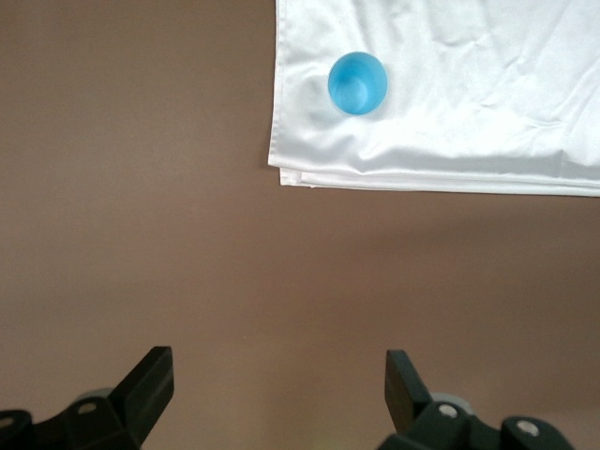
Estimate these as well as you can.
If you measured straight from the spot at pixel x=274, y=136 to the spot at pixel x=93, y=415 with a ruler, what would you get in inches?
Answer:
roughly 18.5 inches
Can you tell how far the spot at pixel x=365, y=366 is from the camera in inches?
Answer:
I'd estimate 24.0 inches.
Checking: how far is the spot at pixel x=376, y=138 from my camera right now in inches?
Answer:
21.0 inches, roughly.
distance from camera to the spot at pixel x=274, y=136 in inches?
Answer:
Around 20.9 inches.
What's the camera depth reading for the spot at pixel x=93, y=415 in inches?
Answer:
The camera is 4.0 inches from the spot at pixel x=93, y=415.
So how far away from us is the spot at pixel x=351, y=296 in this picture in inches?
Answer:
Maybe 23.1 inches.
